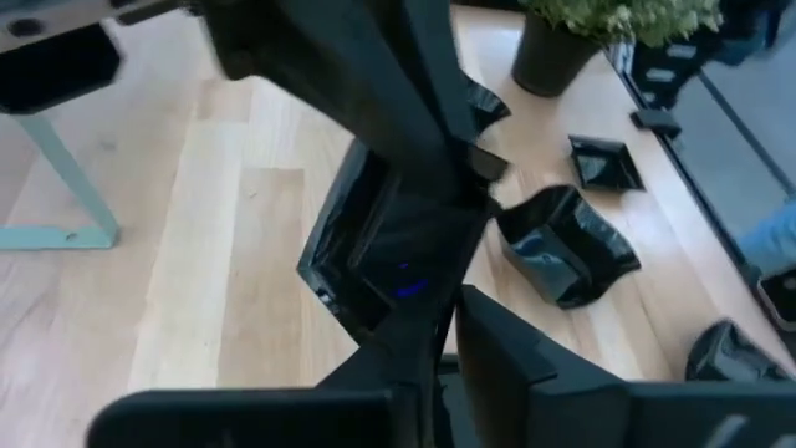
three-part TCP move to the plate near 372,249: Left by 1.8 cm, up by 1.0 cm, forward by 0.9 cm.
